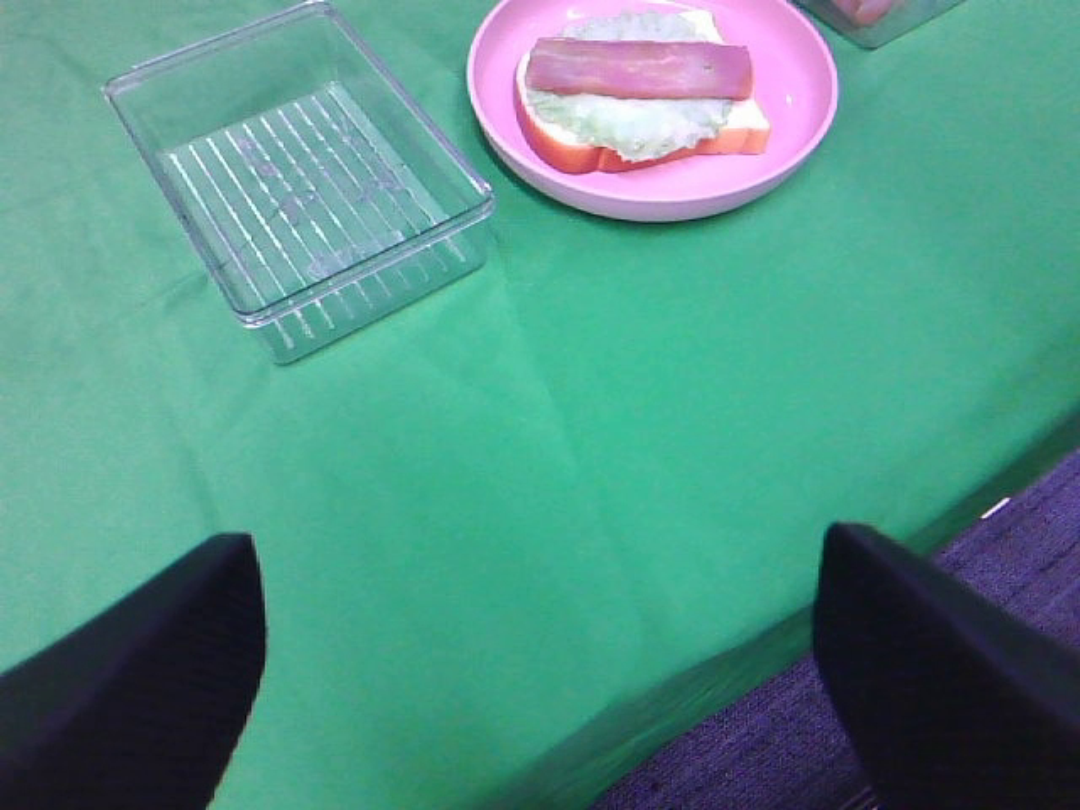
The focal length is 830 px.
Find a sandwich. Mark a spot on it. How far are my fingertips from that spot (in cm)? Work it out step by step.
Where the fingertips would meet: at (536, 586), depth ≈ 12.1 cm
Sandwich: at (628, 91), depth ≈ 46.9 cm
Ahead = object depth - fingertip depth = 46.9 - 12.1 = 34.8 cm
Right of the fingertips ≈ 5.1 cm
Down from the fingertips ≈ -18.6 cm
Total distance = √(ahead² + right² + down²) = √(34.8² + 5.1² + (-18.6)²) = 39.8 cm
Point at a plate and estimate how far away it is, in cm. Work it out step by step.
Pixel: (797, 88)
Edges: (475, 110), (834, 110)
Size in pixels = 834 - 475 = 359 px
Real size ≈ 19.8 cm
Depth = focal length × real size / size in pixels = 830 × 19.8 / 359 = 45.8 cm
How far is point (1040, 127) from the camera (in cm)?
49.7
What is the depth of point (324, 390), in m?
0.40
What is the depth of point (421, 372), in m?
0.41
